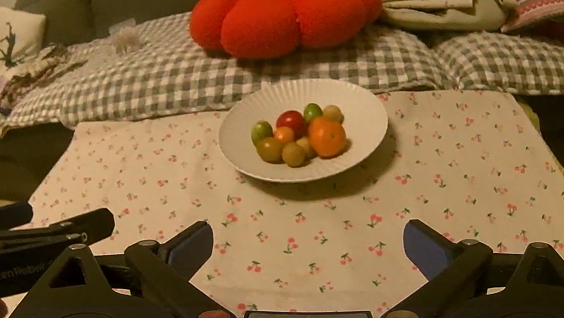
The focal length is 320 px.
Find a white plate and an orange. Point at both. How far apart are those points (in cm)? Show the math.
White plate: at (364, 124), depth ≈ 39.8 cm
Orange: at (326, 134), depth ≈ 35.6 cm
Difference across the image ≈ 5.2 cm
Depth difference = 39.8 − 35.6 = 4.2 cm
Straight-line distance = √(difference across the image² + depth difference²) = √(5.2² + 4.2²) = 6.7 cm
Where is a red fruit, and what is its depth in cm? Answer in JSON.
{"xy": [290, 118], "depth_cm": 41.7}
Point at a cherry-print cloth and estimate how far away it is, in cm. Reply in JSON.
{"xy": [462, 163], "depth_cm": 35.8}
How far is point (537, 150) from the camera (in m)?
0.339
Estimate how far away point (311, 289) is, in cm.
26.0
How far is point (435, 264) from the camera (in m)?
0.099
